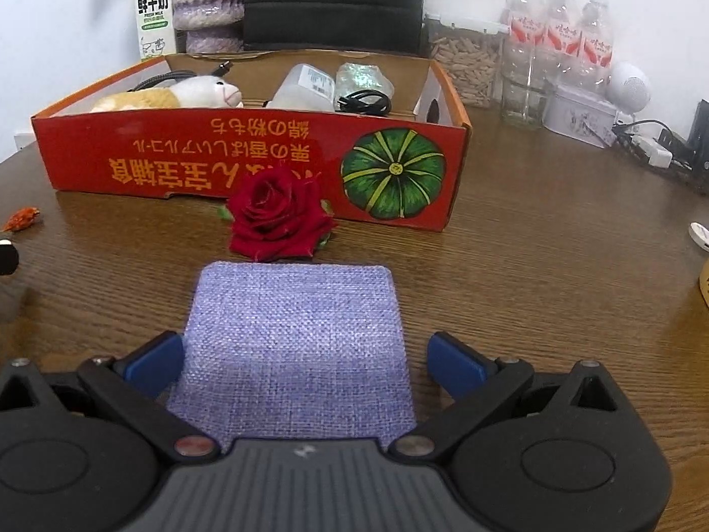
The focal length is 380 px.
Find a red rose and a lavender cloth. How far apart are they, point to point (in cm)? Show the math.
Red rose: pixel (281, 218), depth ≈ 19.4 cm
Lavender cloth: pixel (293, 350), depth ≈ 15.7 cm
Difference in the image plane ≈ 5.9 cm
Depth difference = 19.4 - 15.7 = 3.7 cm
Total distance = √(difference in the image plane² + depth difference²) = √(5.9² + 3.7²) = 7.0 cm
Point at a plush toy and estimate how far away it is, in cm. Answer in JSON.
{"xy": [197, 91], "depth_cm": 28.9}
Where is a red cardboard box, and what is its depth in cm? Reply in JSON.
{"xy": [396, 168], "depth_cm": 20.5}
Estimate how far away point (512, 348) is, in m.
0.156
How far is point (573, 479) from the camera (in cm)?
3.9
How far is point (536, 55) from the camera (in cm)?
39.1
